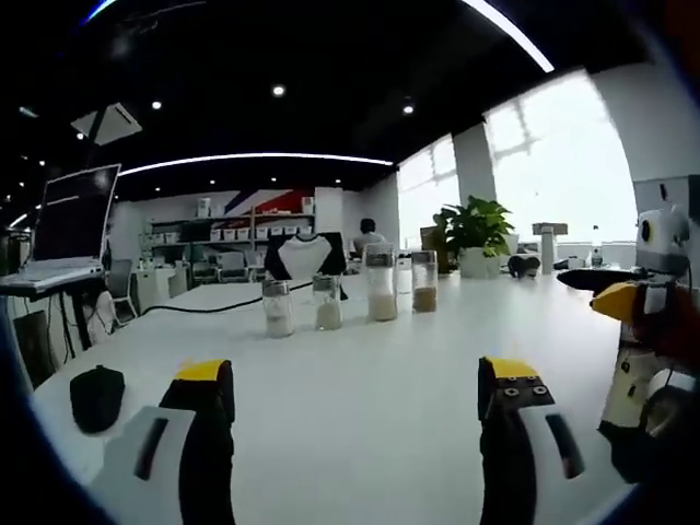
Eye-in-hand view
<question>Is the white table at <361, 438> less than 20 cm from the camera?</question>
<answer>yes</answer>
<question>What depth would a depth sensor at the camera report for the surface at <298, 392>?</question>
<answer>The surface at <298, 392> sits about 19 cm away.</answer>
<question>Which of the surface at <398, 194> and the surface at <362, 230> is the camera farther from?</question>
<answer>I'd go with the surface at <398, 194>.</answer>
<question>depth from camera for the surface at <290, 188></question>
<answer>Depth: 521 cm.</answer>
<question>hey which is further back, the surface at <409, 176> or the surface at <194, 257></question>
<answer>I'd go with the surface at <409, 176>.</answer>
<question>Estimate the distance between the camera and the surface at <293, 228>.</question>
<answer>Looks like 502 cm.</answer>
